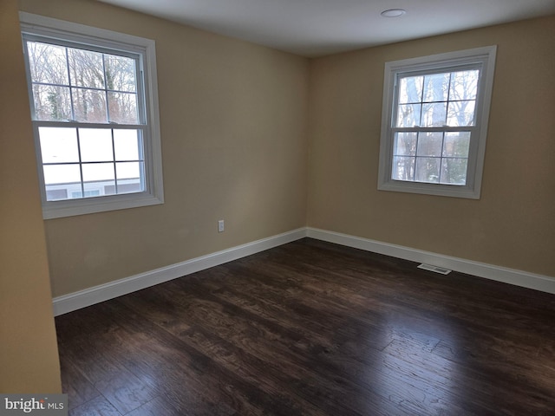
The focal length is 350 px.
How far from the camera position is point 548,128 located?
307cm

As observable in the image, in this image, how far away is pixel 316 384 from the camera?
1984 mm

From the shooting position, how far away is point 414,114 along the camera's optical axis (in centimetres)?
387

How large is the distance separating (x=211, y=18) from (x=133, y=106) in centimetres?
103

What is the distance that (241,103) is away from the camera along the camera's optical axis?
3854 millimetres

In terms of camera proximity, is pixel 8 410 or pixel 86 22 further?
pixel 86 22

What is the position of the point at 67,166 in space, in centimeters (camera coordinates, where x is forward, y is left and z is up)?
(269, 163, 32)

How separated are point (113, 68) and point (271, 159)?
2.03 meters

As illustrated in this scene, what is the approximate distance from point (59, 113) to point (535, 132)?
13.1 ft

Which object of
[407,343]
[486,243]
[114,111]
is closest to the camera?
[407,343]

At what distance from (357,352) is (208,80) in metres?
2.81

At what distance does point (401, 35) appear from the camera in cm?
356

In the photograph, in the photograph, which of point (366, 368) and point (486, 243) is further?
point (486, 243)

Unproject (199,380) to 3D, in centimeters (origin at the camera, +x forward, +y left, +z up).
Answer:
(201, 45, -100)

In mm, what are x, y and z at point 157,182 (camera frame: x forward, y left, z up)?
(3223, 1116, 238)

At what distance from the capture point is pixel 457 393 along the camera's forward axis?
1925mm

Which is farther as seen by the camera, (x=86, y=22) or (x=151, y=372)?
(x=86, y=22)

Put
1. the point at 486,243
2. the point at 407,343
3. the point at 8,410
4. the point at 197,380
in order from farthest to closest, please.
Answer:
the point at 486,243 → the point at 407,343 → the point at 197,380 → the point at 8,410

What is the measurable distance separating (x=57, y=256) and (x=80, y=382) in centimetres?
111

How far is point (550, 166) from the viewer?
3.10 metres

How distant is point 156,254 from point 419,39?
349 cm

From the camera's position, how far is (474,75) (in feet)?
11.3

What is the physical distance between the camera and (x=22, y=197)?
117 centimetres
